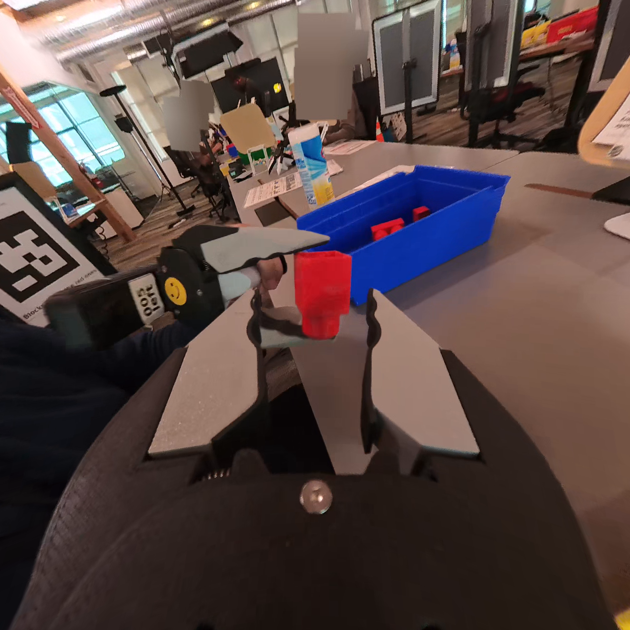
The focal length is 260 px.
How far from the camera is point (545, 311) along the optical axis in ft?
1.057

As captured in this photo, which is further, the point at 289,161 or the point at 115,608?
the point at 289,161

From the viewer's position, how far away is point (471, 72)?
950mm

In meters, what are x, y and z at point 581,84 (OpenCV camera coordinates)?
(2.020, -1.746, 2.005)

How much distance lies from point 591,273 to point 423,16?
123.6 cm

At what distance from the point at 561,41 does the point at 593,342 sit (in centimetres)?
283.2

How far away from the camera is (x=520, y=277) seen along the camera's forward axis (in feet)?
1.226

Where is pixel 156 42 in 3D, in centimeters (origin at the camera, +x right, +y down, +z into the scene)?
(-274.0, -470.2, 456.6)

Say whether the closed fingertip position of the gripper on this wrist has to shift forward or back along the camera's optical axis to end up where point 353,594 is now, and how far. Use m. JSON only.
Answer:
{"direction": "back", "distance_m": 0.114}

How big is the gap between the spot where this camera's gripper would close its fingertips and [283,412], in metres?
0.410

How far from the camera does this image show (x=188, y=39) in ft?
3.831

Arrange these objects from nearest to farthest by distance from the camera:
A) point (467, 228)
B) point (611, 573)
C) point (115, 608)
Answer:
point (115, 608)
point (611, 573)
point (467, 228)

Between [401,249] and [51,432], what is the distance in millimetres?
445

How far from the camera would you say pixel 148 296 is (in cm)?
22.2

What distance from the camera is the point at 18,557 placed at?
18.0 centimetres

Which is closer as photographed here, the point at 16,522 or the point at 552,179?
the point at 16,522

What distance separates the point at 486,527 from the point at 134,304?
9.44 inches

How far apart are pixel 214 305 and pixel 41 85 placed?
6.745 metres

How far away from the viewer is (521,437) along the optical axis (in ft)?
0.211

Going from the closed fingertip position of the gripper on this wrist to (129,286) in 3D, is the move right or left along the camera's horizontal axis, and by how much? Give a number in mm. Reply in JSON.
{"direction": "left", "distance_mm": 143}

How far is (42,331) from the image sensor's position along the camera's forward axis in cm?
31.2

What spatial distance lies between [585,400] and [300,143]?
0.753m

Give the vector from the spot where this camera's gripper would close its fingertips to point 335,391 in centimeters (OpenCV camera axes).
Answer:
(2.5, 10.8, 17.1)

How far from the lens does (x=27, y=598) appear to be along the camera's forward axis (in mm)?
41

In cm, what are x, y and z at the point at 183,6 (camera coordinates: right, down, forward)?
(-213.2, -498.9, 427.7)

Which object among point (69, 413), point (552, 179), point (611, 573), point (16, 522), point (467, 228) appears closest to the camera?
point (611, 573)

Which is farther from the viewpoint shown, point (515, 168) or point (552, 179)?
point (515, 168)
